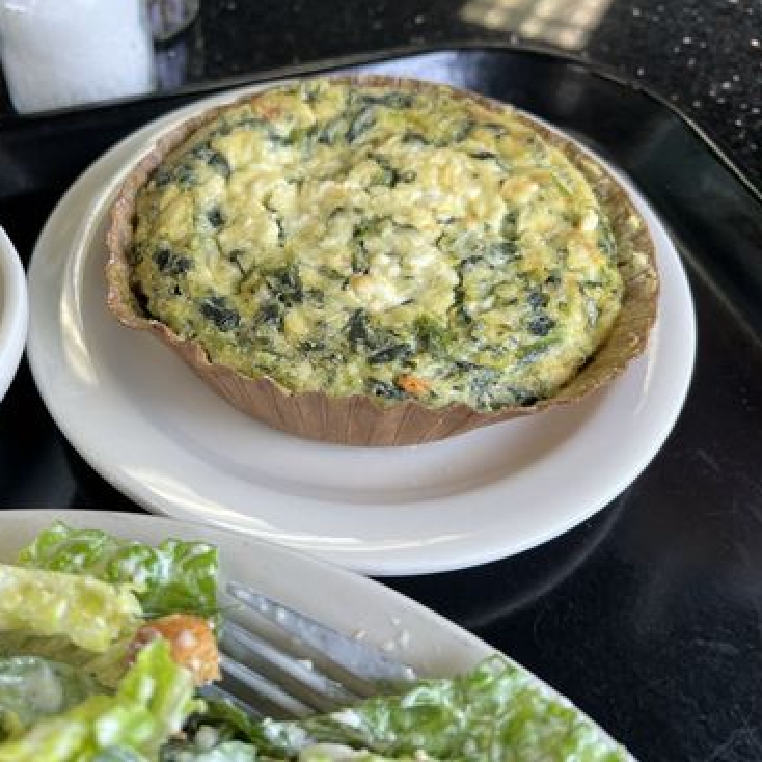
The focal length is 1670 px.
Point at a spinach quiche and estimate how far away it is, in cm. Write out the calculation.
Position in the image: (383, 260)
Opposite edges: (109, 235), (657, 289)
Size in pixels = √((657 − 109)² + (289 − 235)²) = 551 px
Actual size ≈ 14.7 cm
Depth = focal length × actual size / size in pixels = 1670 × 14.7 / 551 = 44.6 cm
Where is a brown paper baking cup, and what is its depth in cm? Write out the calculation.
Position in the image: (364, 407)
Opposite edges: (115, 312), (655, 304)
Size in pixels = √((655 − 115)² + (312 − 304)²) = 540 px
Actual size ≈ 14.0 cm
Depth = focal length × actual size / size in pixels = 1670 × 14.0 / 540 = 43.3 cm
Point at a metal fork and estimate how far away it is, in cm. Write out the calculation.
Position in the image: (295, 661)
Opposite edges: (221, 642), (414, 679)
Size in pixels = √((414 − 221)² + (679 − 642)²) = 197 px
Actual size ≈ 4.4 cm
Depth = focal length × actual size / size in pixels = 1670 × 4.4 / 197 = 37.3 cm
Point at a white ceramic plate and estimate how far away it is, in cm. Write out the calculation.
Position in the image: (327, 478)
Opposite edges: (34, 366), (626, 484)
Size in pixels = √((626 − 34)² + (484 − 366)²) = 604 px
Actual size ≈ 15.9 cm
Depth = focal length × actual size / size in pixels = 1670 × 15.9 / 604 = 44.0 cm
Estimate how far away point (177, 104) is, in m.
0.54
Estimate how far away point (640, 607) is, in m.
0.42
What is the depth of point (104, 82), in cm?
55.3
